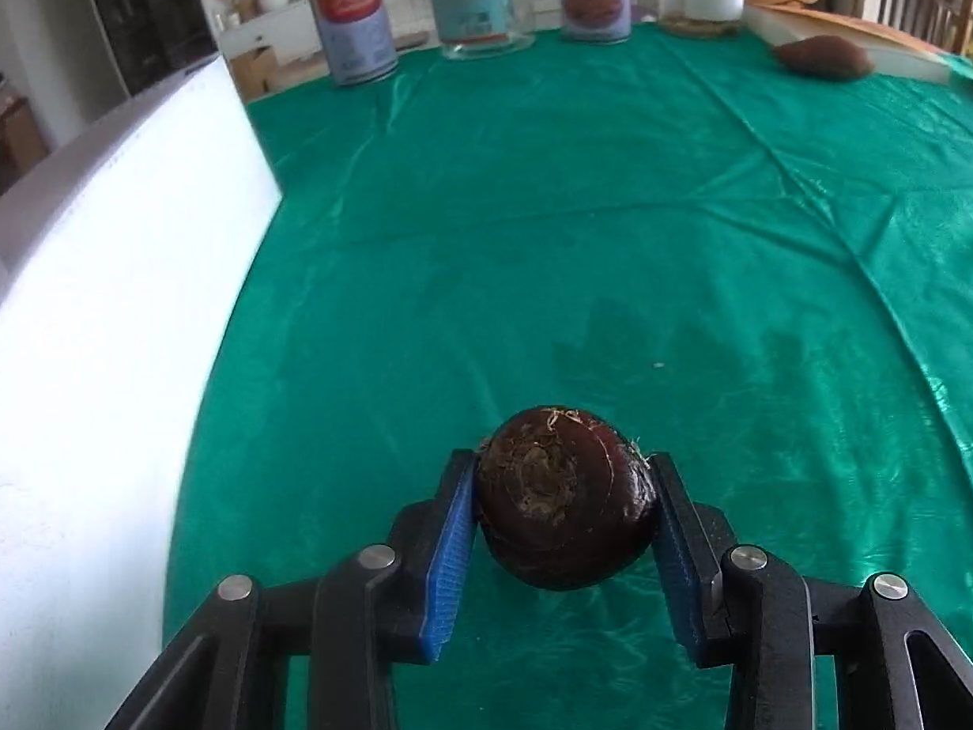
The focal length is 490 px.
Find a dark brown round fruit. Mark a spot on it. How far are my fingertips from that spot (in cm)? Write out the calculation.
Where the fingertips would meet: pixel (557, 466), depth ≈ 13.1 cm
Dark brown round fruit: pixel (566, 498), depth ≈ 9.8 cm
Ahead = object depth − fingertip depth = 9.8 − 13.1 = -3.3 cm
Right of the fingertips ≈ 0.2 cm
Down from the fingertips ≈ -0.1 cm
Distance = √(ahead² + right² + down²) = √((-3.3)² + 0.2² + (-0.1)²) = 3.3 cm
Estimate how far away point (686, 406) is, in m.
0.14
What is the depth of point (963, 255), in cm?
17.8
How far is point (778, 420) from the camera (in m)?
0.14
